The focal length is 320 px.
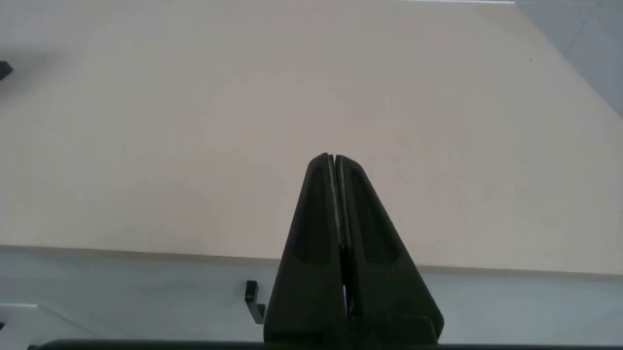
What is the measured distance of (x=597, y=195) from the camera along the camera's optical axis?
0.321m

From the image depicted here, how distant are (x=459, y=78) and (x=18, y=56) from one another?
1.961ft

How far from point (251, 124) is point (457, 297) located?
279 mm

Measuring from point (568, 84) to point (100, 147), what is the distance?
1.937 ft

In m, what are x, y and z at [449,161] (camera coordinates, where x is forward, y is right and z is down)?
(0.343, 0.150, -0.013)

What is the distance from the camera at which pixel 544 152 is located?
0.355 meters

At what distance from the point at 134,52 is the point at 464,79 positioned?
1.494 feet

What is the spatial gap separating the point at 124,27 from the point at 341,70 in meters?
0.339

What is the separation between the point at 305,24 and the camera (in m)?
0.501

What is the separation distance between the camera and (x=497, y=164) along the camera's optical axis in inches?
13.50

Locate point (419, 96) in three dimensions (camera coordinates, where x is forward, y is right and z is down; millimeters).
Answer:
(405, 139, -98)

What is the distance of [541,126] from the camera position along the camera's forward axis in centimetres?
38.0

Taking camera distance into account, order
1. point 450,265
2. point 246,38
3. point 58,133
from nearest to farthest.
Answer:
point 450,265, point 58,133, point 246,38

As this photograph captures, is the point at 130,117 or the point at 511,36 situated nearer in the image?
the point at 130,117

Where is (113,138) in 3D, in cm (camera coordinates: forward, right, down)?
(34.8, -21.5, -3.9)

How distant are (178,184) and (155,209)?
3.2 cm

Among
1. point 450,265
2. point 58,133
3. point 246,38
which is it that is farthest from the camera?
point 246,38

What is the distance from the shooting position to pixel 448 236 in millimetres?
291

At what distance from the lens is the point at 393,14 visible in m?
0.530

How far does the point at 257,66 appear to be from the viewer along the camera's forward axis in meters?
0.434

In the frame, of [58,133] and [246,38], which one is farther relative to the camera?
[246,38]

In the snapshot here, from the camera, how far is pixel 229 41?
1.541 feet

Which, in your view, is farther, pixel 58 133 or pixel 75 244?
pixel 58 133
